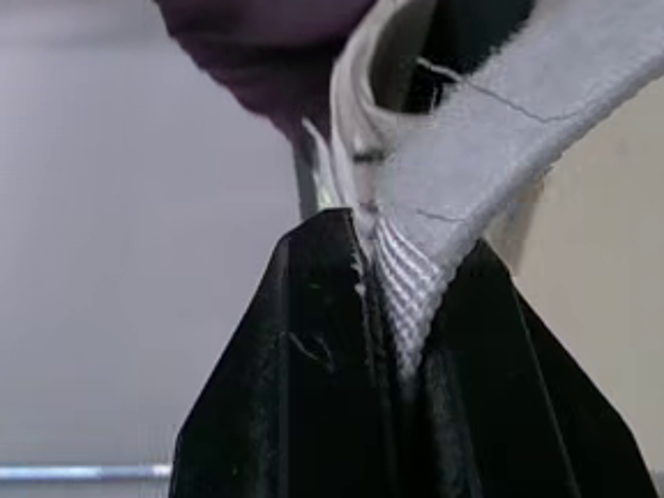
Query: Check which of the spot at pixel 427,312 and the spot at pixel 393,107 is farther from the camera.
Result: The spot at pixel 393,107, it's more distant.
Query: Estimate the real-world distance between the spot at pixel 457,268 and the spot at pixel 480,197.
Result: It's about 0.2 inches.
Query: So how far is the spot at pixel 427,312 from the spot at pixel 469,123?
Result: I'd say 0.7 inches.
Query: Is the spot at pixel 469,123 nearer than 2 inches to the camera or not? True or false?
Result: False.
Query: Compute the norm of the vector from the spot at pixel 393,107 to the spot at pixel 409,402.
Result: Close to 13.3 inches.
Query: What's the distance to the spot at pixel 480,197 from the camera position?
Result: It's 2.8 inches away.
